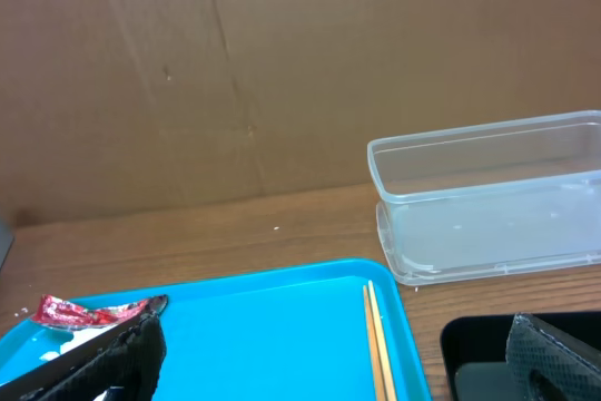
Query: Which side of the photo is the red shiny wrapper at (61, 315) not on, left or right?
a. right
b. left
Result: a. right
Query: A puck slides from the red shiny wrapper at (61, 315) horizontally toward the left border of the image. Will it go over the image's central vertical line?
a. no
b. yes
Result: a. no
